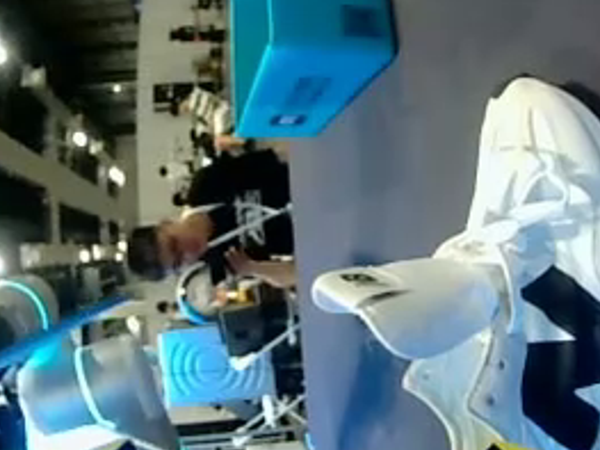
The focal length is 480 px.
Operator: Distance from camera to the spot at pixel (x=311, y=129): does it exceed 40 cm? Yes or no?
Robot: yes
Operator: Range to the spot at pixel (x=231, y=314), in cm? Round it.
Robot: 283 cm
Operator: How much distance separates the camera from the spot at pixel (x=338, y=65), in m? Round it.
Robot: 0.53 m
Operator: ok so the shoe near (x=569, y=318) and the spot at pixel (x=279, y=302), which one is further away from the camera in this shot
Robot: the spot at pixel (x=279, y=302)
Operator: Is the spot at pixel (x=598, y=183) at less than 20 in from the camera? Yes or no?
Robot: yes
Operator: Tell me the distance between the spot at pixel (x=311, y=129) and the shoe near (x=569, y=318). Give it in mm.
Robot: 633 mm
